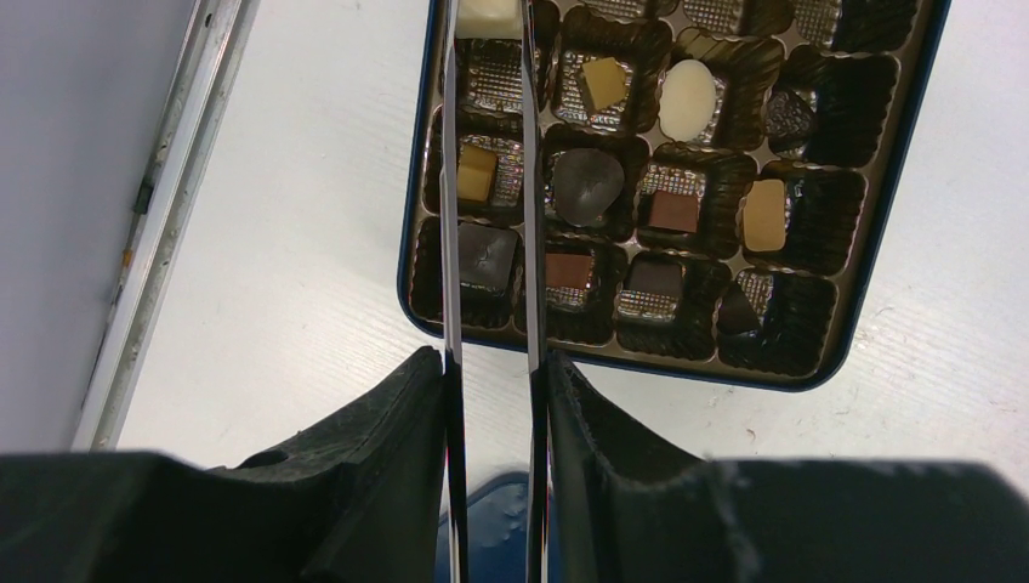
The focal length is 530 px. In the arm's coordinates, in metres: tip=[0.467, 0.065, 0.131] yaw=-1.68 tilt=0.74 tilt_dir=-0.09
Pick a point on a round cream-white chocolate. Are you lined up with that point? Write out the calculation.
Round cream-white chocolate: pixel (687, 90)
Where the gripper would land if lowered vertically: (502, 316)
Gap right in the image ≈ 0.077 m
Gap up in the image ≈ 0.095 m
Image right, in the arm's axes = (cos(yaw), sin(yaw)) = (cos(-1.68), sin(-1.68)) = (-0.109, -0.994)
Image up, in the arm's axes = (-sin(yaw), cos(yaw)) = (0.994, -0.109)
Move = gap right × image right + gap up × image up = 0.077 × (-0.109, -0.994) + 0.095 × (0.994, -0.109) = (0.086, -0.087) m
New position = tip + move = (0.467, 0.065) + (0.086, -0.087) = (0.553, -0.022) m
Length of the move = √(0.086² + (-0.087)²) = 0.122 m
Lined up (within 0.02 m)? 0.122 ≥ 0.02, so no
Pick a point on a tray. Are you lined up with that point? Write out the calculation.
Tray: pixel (856, 45)
Where the gripper would land if lowered vertically: (502, 316)
Gap right in the image ≈ 0.145 m
Gap up in the image ≈ 0.111 m
Image right, in the arm's axes = (cos(yaw), sin(yaw)) = (cos(-1.68), sin(-1.68)) = (-0.109, -0.994)
Image up, in the arm's axes = (-sin(yaw), cos(yaw)) = (0.994, -0.109)
Move = gap right × image right + gap up × image up = 0.145 × (-0.109, -0.994) + 0.111 × (0.994, -0.109) = (0.095, -0.156) m
New position = tip + move = (0.467, 0.065) + (0.095, -0.156) = (0.562, -0.091) m
Length of the move = √(0.095² + (-0.156)²) = 0.183 m
Lined up (within 0.02 m)? 0.183 ≥ 0.02, so no
